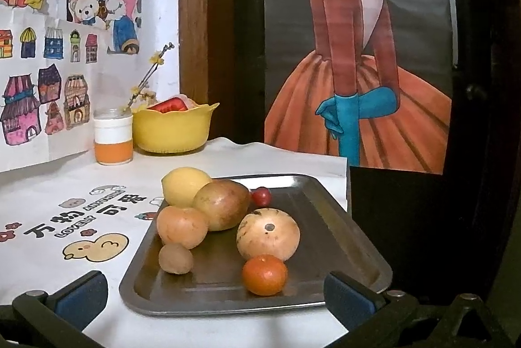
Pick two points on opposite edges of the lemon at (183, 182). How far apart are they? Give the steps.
Physical size ≈ 5.2 cm
Opposite edges: (167, 203), (195, 168)
Size in pixels = √((195 - 167)² + (203 - 168)²) = 45 px
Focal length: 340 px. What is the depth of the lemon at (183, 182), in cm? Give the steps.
Depth = focal length · physical size / size in pixels = 340 · 5.2 / 45 = 39.3 cm
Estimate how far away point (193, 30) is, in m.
0.792
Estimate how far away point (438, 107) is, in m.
0.837
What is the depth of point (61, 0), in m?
0.502
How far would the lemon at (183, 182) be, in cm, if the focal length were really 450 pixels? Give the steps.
Depth = focal length · physical size / size in pixels = 450 · 5.2 / 45 = 52.0 cm
